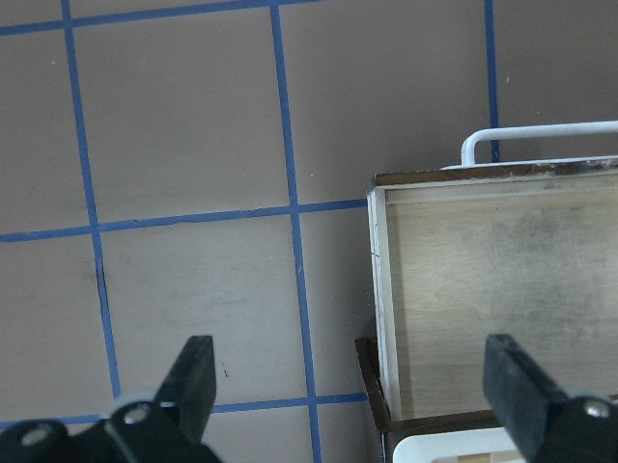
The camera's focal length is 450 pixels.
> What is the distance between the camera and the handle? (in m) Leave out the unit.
0.376
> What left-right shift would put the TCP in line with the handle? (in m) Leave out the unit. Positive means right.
+0.206
